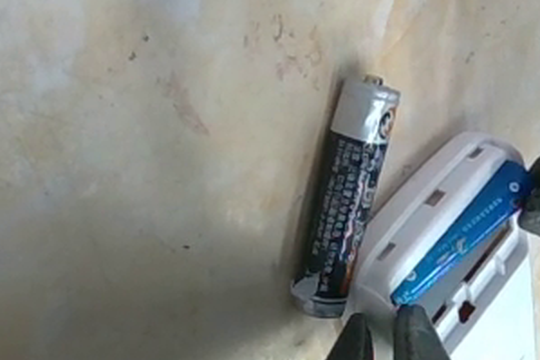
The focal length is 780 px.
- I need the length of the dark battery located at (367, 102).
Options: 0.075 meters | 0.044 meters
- 0.044 meters
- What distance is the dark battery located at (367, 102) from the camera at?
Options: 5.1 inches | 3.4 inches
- 5.1 inches
